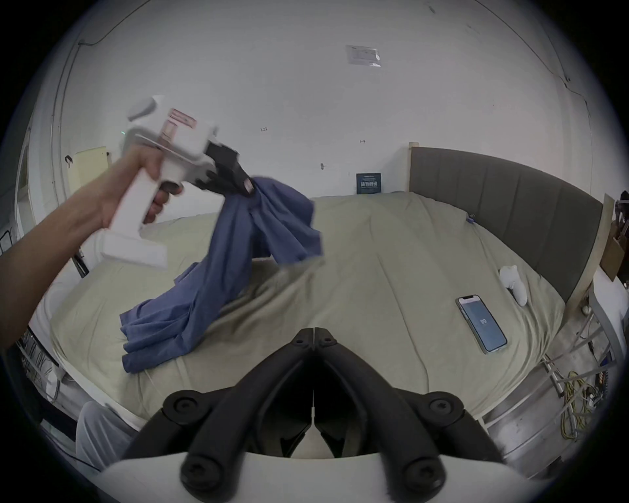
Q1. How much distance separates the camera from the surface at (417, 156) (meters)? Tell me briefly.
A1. The surface at (417, 156) appears at a camera distance of 0.922 m.

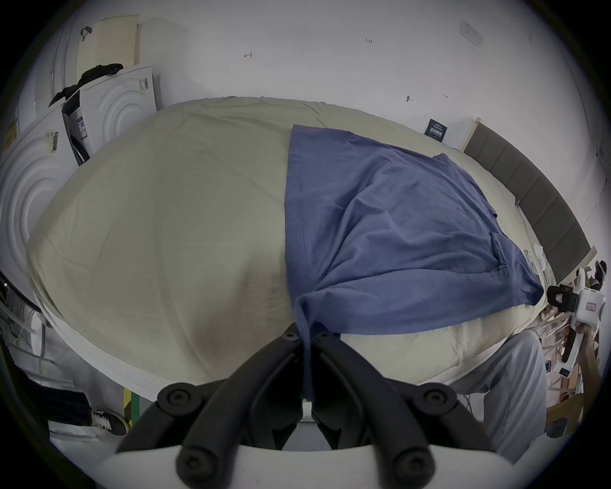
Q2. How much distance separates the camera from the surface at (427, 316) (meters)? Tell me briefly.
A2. The surface at (427, 316) appears at a camera distance of 0.159 m.

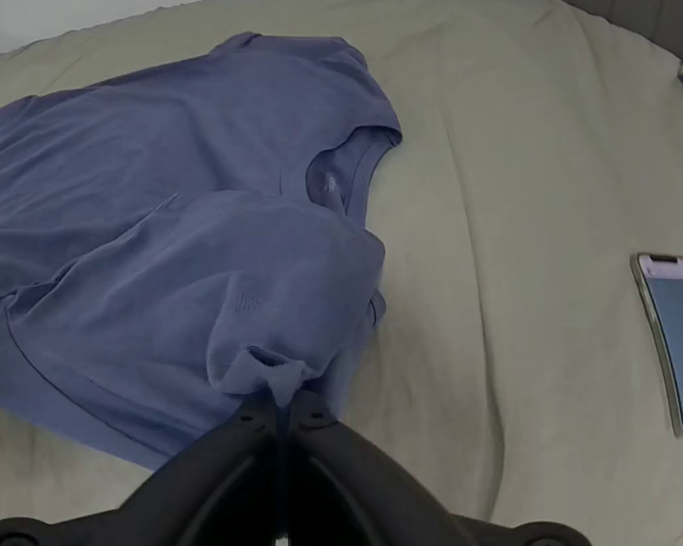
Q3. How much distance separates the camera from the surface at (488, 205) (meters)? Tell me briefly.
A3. The surface at (488, 205) appears at a camera distance of 0.282 m.

